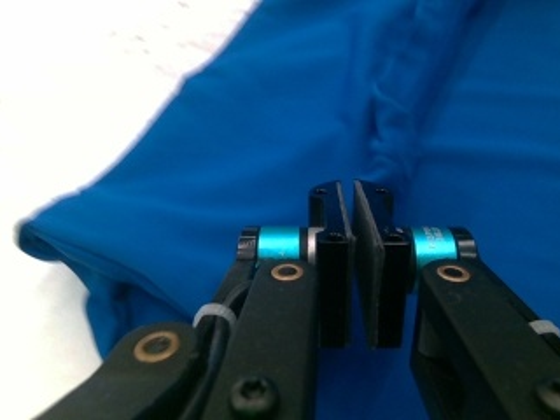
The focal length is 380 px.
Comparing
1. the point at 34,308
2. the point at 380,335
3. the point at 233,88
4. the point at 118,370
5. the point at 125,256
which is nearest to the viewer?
the point at 118,370

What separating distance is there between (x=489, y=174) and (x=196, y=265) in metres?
0.107

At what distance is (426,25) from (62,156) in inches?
7.35

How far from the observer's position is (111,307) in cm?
13.2

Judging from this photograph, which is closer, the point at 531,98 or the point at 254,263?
the point at 254,263

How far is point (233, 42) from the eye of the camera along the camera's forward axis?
7.98 inches

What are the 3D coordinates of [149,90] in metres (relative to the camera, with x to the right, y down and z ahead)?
(-0.069, -0.064, 0.208)

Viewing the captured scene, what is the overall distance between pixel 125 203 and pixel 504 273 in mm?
138

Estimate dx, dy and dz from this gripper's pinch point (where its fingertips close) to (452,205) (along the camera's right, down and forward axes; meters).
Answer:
(0.040, -0.003, 0.016)

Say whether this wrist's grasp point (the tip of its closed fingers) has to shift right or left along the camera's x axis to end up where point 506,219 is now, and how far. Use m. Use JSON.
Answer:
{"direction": "right", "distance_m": 0.054}

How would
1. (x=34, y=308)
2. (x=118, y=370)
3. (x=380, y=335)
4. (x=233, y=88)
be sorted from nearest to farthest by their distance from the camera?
1. (x=118, y=370)
2. (x=380, y=335)
3. (x=34, y=308)
4. (x=233, y=88)

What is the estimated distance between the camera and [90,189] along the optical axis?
0.548 ft

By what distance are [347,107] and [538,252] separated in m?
0.093

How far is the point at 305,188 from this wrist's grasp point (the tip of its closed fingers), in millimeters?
38

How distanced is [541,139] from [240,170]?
0.117 metres

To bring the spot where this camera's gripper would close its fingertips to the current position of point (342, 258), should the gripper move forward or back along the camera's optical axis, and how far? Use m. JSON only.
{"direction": "back", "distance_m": 0.030}

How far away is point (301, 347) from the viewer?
0.055 m

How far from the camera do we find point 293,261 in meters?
0.078

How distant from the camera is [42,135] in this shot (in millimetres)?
210

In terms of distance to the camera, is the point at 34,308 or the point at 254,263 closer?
the point at 254,263

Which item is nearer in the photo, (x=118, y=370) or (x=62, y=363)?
(x=118, y=370)

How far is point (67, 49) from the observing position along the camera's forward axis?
246 millimetres

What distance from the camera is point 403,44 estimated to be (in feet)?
0.550

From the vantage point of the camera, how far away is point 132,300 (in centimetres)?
13.6

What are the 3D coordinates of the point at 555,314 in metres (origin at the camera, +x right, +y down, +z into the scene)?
(0.073, 0.028, 0.094)

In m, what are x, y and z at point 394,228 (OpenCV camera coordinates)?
(0.026, 0.004, 0.084)

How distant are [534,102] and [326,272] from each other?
12.8 cm
